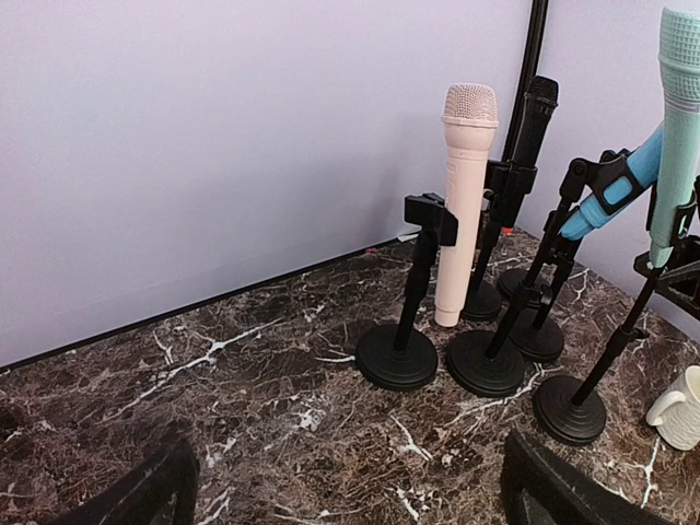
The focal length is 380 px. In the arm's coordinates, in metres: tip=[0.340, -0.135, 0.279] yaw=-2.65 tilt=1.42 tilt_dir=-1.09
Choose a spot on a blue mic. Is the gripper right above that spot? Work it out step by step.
Blue mic: at (645, 161)
Going straight down, the gripper lands: below the image
Gap right in the image ≈ 0.252 m
Gap up in the image ≈ 0.199 m
Image right, in the arm's axes = (cos(yaw), sin(yaw)) = (cos(-2.65), sin(-2.65)) = (-0.882, -0.472)
Image up, in the arm's axes = (-sin(yaw), cos(yaw)) = (0.472, -0.882)
Move = gap right * image right + gap up * image up = 0.252 * (-0.882, -0.472) + 0.199 * (0.472, -0.882) = (-0.128, -0.294) m
Target = tip + move = (0.340, -0.135) + (-0.128, -0.294) = (0.212, -0.429) m
Distance to move = sqrt((-0.128)^2 + (-0.294)^2) = 0.321 m
Lined up (within 0.02 m)? 0.321 >= 0.02, so no
